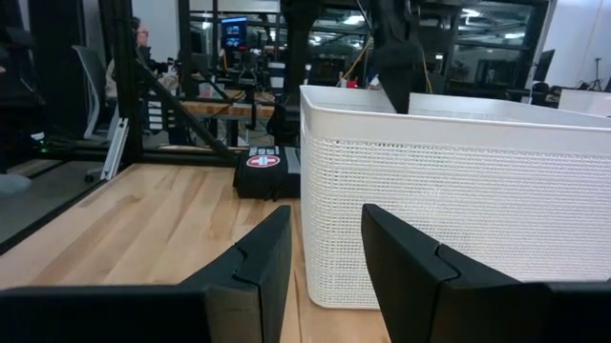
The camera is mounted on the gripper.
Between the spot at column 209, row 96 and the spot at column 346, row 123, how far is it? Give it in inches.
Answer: 74.3in
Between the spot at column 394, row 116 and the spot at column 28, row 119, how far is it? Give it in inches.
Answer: 33.9in
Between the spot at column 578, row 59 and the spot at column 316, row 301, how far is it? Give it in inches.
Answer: 229.9in
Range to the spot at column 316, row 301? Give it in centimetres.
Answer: 30.4cm
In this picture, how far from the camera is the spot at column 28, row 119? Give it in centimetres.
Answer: 71.2cm
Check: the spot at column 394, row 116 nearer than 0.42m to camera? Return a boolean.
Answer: True
